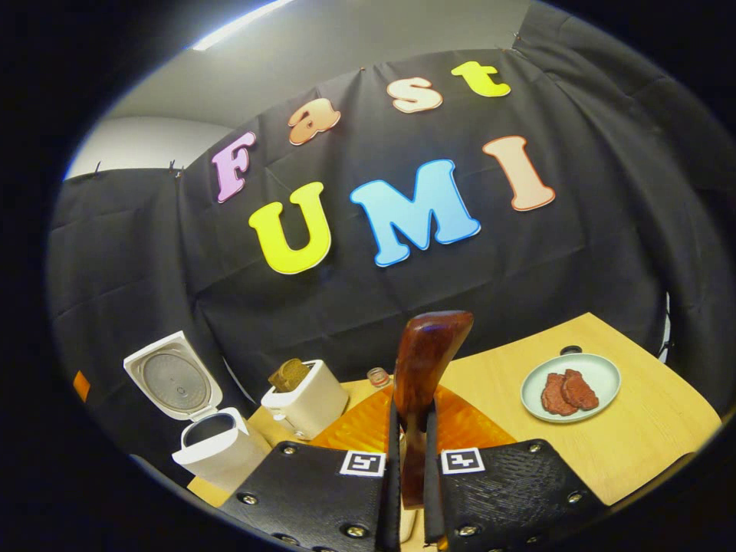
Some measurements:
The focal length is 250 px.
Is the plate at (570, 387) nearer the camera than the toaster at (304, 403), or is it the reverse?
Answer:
the plate
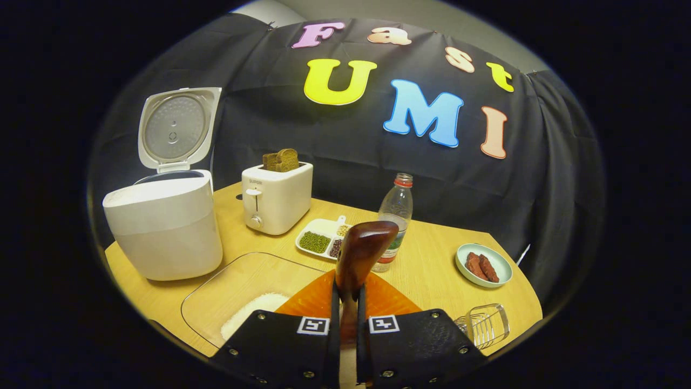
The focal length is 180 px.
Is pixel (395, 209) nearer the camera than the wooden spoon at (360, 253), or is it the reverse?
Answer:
the wooden spoon at (360, 253)
